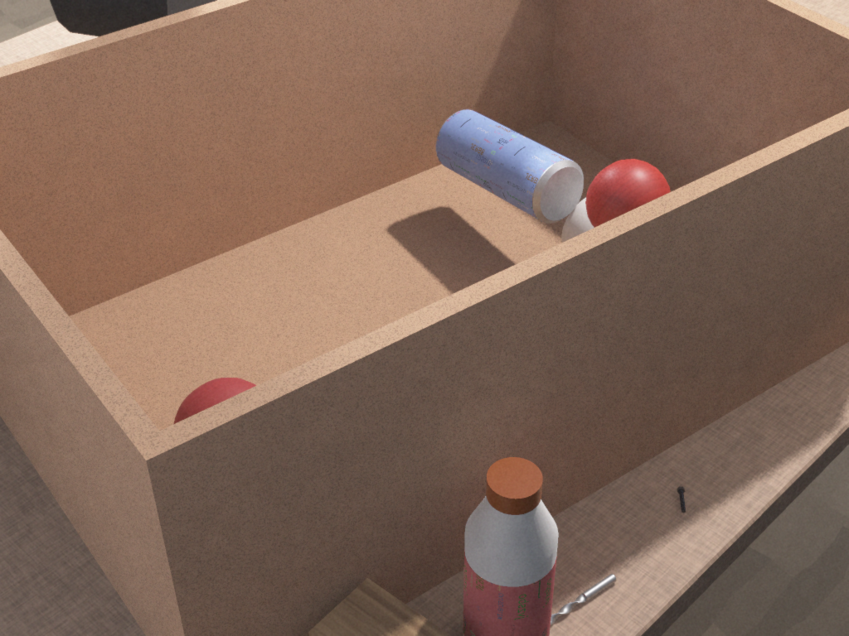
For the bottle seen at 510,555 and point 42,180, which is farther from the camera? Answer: Point 42,180
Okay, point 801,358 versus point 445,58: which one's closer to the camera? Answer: Point 801,358
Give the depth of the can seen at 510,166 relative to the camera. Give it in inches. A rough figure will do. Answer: Around 39 inches
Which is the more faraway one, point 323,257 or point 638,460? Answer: Point 323,257
